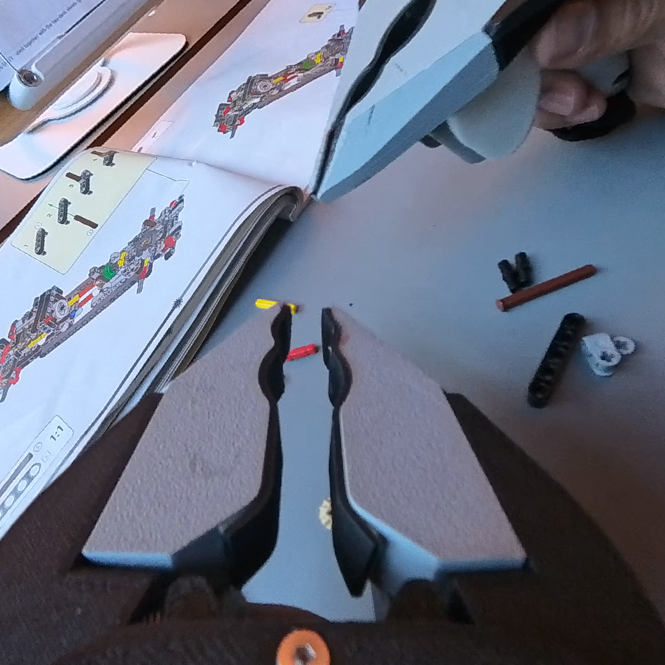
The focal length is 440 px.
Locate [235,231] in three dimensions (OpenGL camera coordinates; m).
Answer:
(-0.051, 0.051, -0.228)

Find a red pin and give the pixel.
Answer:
(301,351)

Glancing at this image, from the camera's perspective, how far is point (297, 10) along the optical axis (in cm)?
41.1

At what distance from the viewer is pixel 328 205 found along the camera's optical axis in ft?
0.85

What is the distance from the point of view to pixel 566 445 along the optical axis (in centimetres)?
15.6

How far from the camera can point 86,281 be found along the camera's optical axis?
10.46 inches

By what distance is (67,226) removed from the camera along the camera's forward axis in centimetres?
29.6

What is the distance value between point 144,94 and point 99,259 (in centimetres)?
24.6

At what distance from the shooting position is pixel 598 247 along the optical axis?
0.641ft

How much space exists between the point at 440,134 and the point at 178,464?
137 mm

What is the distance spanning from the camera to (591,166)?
22.0 centimetres

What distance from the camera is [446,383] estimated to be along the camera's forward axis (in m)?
0.18

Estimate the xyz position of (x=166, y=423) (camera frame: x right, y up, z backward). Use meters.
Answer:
(-0.033, -0.018, -0.085)
